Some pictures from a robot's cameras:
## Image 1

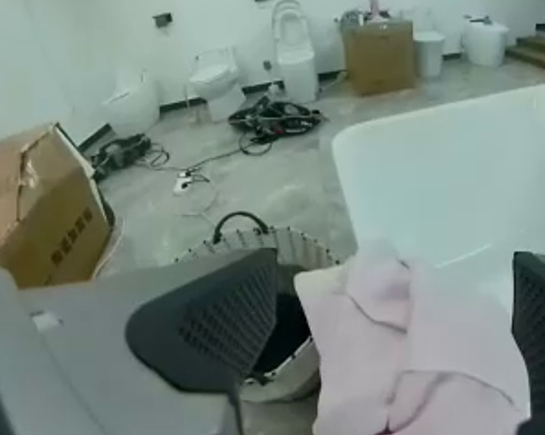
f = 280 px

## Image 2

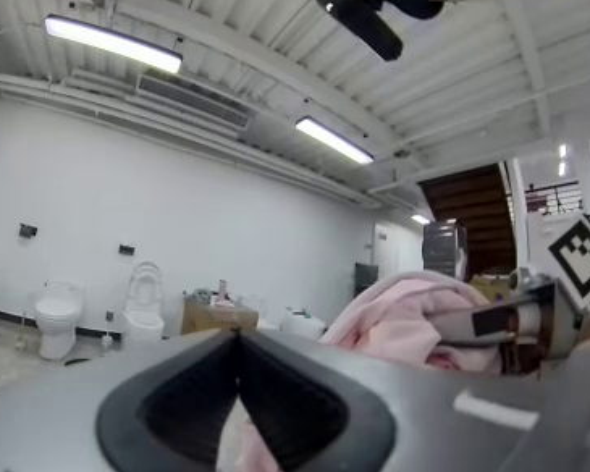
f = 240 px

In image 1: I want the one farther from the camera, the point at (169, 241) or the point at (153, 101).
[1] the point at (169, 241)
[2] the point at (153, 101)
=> 2
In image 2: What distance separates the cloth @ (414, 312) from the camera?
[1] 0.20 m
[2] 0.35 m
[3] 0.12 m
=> 1
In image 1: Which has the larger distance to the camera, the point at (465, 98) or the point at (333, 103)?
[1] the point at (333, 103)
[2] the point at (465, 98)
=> 1
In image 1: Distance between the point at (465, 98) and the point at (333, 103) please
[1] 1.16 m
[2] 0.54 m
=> 1
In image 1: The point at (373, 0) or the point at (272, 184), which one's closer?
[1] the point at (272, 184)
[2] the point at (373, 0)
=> 1
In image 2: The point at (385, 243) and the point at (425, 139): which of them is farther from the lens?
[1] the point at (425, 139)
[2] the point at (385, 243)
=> 2
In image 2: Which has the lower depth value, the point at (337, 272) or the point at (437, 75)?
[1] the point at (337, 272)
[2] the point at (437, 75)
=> 2
